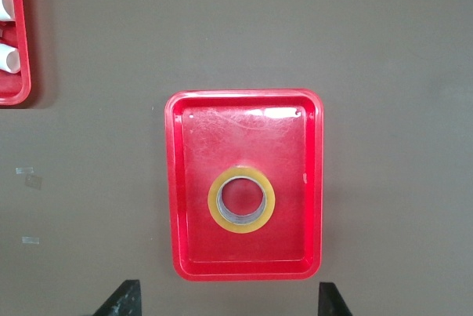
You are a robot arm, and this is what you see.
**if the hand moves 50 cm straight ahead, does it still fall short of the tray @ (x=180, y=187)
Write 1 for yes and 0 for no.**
0

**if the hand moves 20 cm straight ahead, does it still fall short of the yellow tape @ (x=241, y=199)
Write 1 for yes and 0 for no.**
1

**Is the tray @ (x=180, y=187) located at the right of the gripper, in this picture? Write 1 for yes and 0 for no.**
0

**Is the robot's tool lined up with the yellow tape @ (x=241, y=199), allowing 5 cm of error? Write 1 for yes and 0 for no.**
1

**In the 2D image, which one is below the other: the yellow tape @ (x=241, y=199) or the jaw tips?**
the jaw tips

